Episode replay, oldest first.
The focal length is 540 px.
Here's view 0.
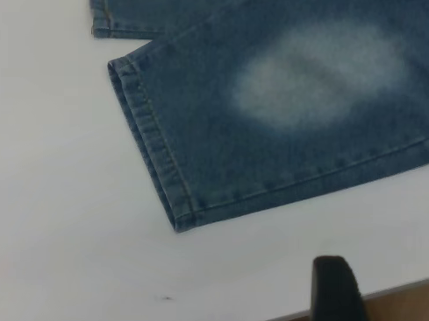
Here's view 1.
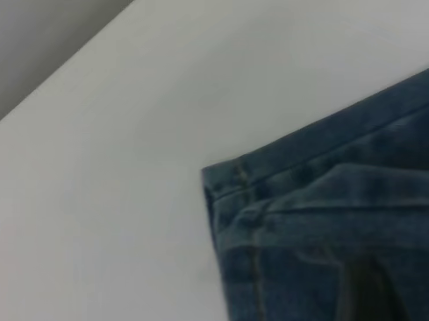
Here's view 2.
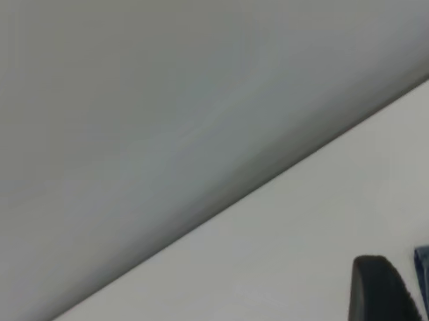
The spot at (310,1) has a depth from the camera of 44.6 cm.
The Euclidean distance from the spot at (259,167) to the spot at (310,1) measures 21.1 cm.
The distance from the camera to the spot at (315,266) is 47.6 cm.
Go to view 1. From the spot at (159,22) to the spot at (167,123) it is 4.8 cm.
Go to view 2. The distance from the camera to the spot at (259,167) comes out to 60.2 cm.
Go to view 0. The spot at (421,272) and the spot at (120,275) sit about 21.5 cm from each other.
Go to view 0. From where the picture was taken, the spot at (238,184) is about 40.2 cm away.
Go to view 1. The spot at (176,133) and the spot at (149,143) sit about 1.6 cm from each other.
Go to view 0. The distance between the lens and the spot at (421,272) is 38.0 cm.
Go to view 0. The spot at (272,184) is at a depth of 40.2 cm.
